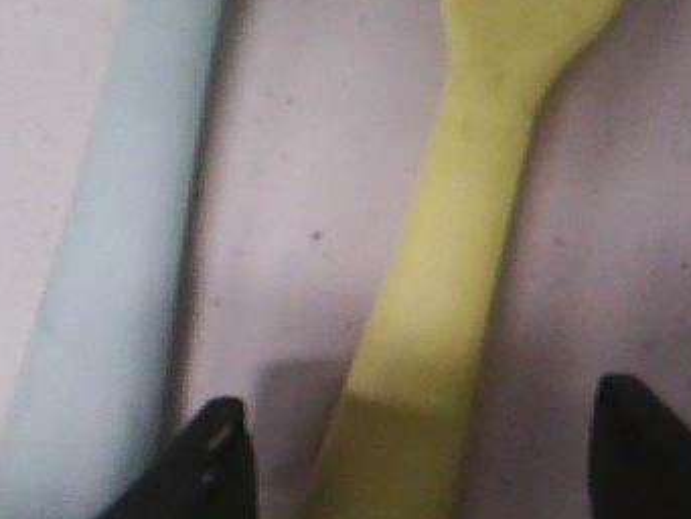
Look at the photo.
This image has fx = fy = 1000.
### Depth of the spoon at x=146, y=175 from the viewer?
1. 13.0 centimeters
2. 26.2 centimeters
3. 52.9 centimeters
1

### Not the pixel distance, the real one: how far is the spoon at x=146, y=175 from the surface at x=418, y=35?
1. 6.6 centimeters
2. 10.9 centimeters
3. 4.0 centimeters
3

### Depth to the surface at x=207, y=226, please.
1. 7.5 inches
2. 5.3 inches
2

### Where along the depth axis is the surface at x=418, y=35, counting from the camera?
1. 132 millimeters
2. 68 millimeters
1

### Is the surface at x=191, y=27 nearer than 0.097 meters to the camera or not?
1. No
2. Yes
1

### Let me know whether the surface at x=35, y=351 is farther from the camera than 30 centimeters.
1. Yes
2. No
2

